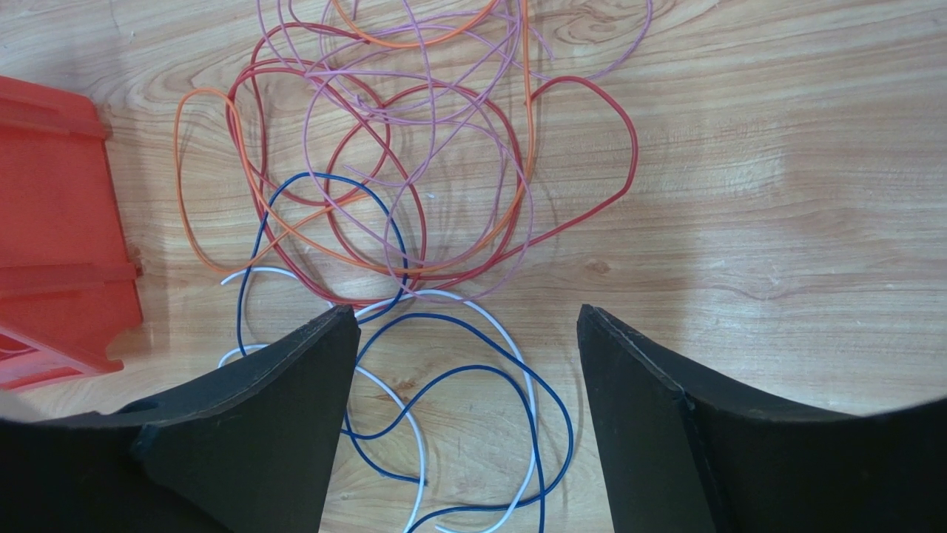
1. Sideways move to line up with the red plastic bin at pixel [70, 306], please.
From here, 21.2 centimetres to the left.
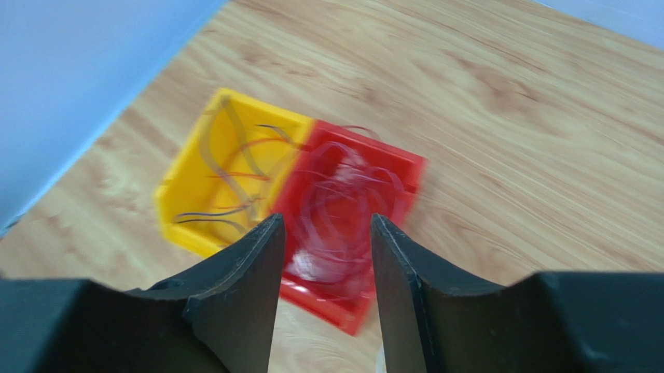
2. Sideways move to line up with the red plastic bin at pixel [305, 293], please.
From here, 2.1 centimetres to the left.
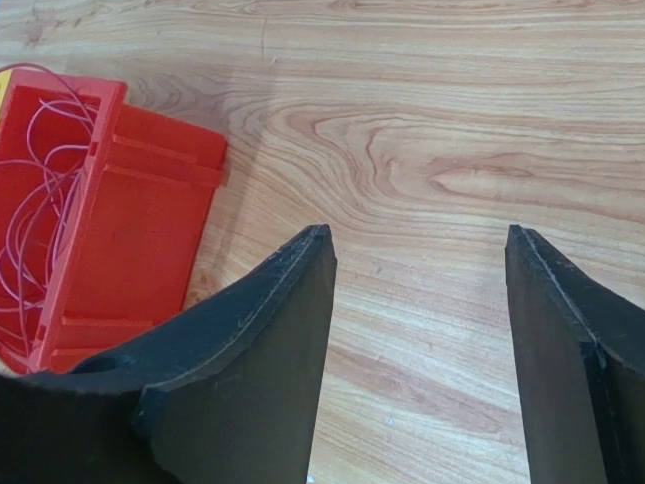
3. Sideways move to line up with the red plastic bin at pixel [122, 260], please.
From here, 14.6 centimetres to the left.
